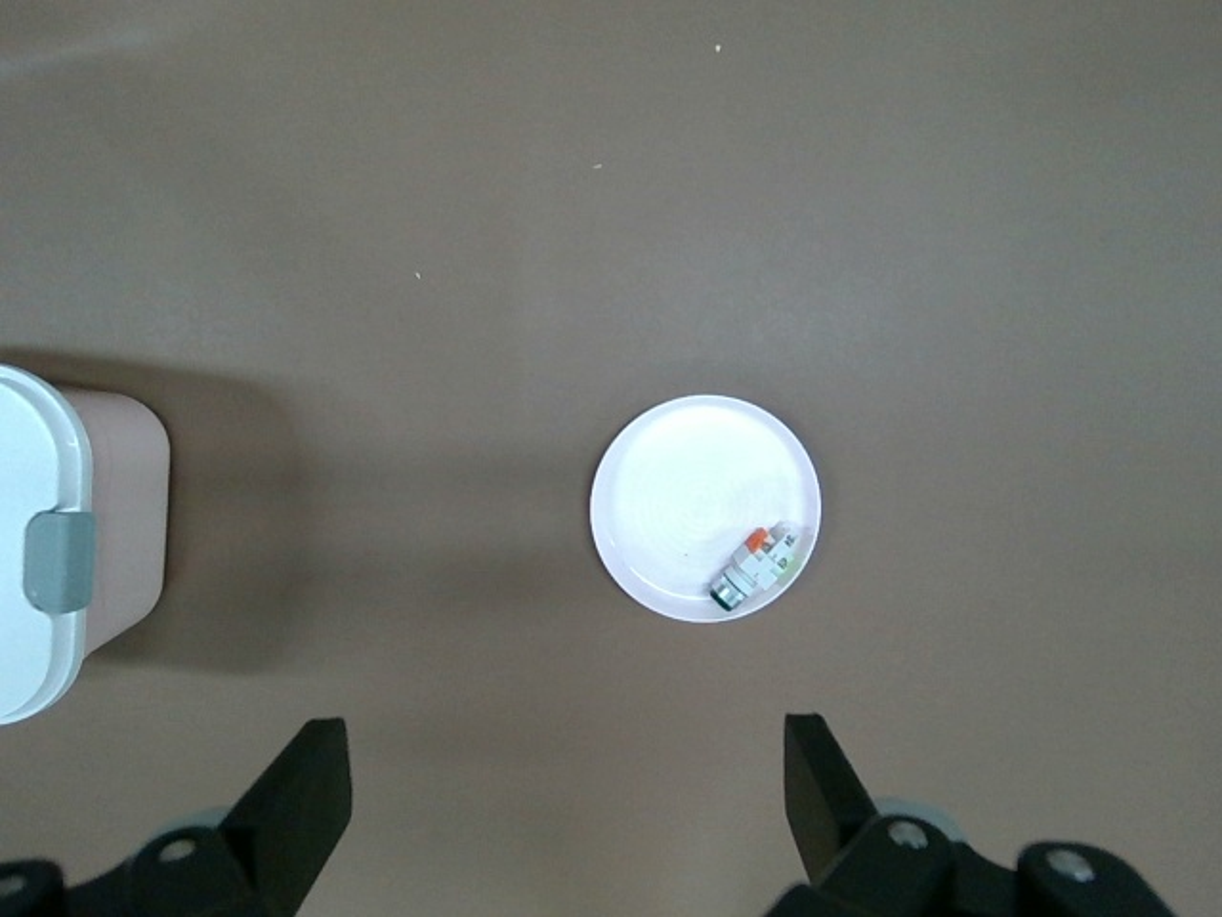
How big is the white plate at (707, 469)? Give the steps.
Real size ≈ 18.5 cm
Edge pixels: (590, 509), (820, 509)
Size in pixels = 820 - 590 = 230 px
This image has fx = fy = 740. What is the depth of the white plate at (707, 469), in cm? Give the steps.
Depth = focal length * real size / size in pixels = 740 * 18.5 / 230 = 59.5 cm
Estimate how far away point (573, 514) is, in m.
0.614
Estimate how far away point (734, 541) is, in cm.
60.9
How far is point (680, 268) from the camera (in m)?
0.589
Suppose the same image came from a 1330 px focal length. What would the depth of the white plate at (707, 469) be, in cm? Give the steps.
Depth = focal length * real size / size in pixels = 1330 * 18.5 / 230 = 107.0 cm
